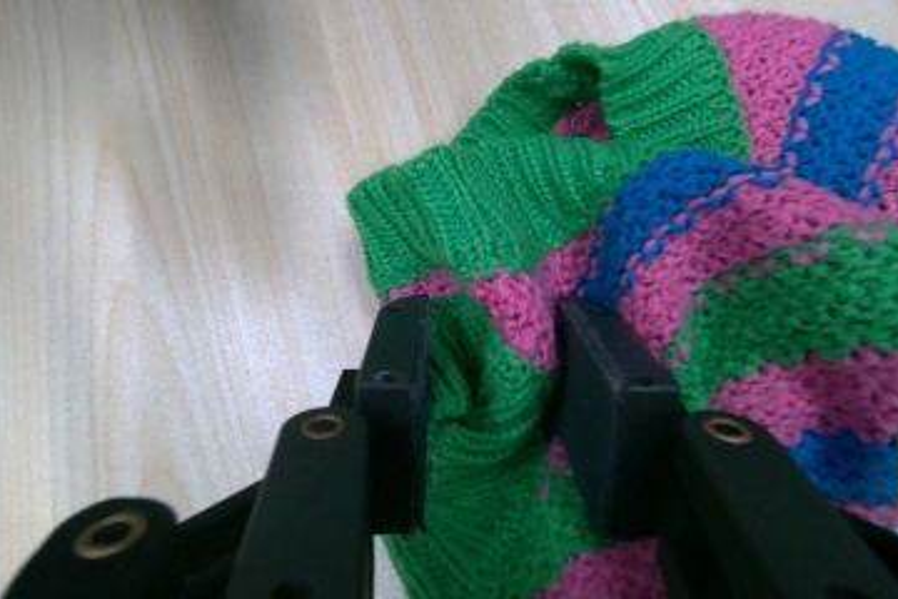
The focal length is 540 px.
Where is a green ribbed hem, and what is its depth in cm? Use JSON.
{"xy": [472, 208], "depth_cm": 8.2}
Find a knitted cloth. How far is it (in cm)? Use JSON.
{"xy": [704, 175], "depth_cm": 7.6}
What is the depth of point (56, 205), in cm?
13.8
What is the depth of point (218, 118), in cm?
14.1
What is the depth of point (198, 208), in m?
0.14
